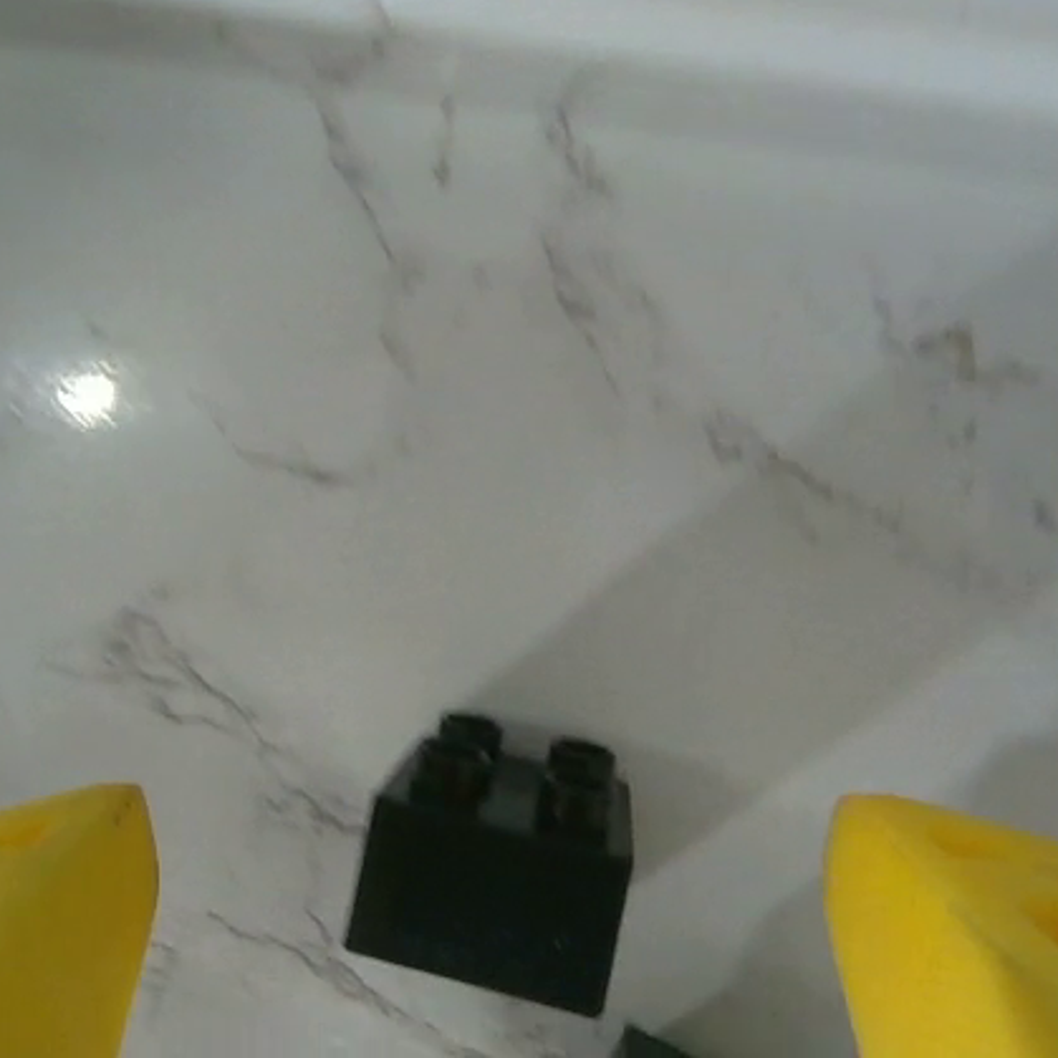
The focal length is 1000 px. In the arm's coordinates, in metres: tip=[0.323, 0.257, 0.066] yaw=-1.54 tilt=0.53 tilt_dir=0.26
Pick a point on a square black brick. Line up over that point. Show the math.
Square black brick: at (493, 882)
Spot straight below the gripper: (522, 774)
Error right in the image ≈ -0.003 m
Error up in the image ≈ -0.012 m
Image right, in the arm's axes = (cos(yaw), sin(yaw)) = (cos(-1.54), sin(-1.54)) = (0.031, -1.000)
Image up, in the arm's axes = (-sin(yaw), cos(yaw)) = (1.000, 0.031)
Move = error right × image right + error up × image up = -0.003 × (0.031, -1.000) + (-0.012) × (1.000, 0.031) = (-0.012, 0.003) m
Goal = tip + move = (0.323, 0.257) + (-0.012, 0.003) = (0.311, 0.260) m
Length of the move = √((-0.012)² + 0.003²) = 0.012 m
Already lined up (within 0.02 m)? 0.012 < 0.02, so yes
